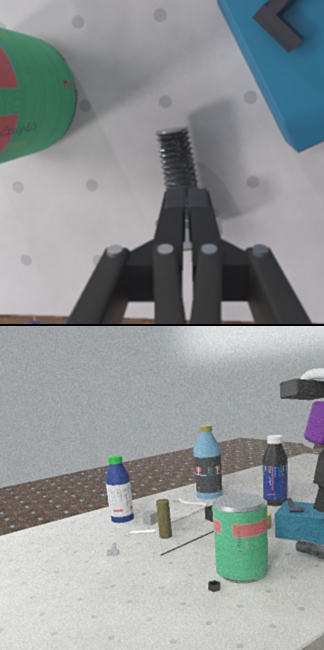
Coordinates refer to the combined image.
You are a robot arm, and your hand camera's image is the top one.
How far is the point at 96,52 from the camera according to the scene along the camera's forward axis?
23.4 centimetres

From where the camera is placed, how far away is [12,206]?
263 mm

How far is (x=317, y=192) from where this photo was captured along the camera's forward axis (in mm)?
226

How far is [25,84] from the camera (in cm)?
17.9

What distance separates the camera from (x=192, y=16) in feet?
0.724

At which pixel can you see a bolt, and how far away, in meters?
(179, 168), 0.211 meters

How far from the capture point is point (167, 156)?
0.212 meters

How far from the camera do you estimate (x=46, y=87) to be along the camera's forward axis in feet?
0.650

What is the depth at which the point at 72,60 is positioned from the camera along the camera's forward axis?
23.8 centimetres
